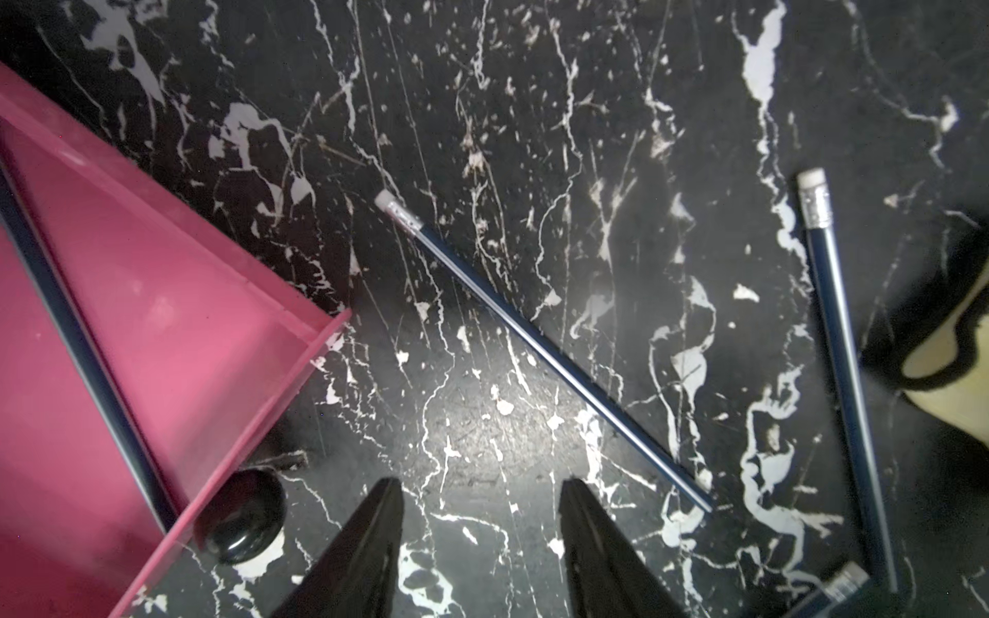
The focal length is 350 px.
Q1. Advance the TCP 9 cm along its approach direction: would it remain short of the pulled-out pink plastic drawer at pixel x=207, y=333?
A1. No

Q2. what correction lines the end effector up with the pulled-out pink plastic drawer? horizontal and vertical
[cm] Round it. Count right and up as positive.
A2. [-11, 2]

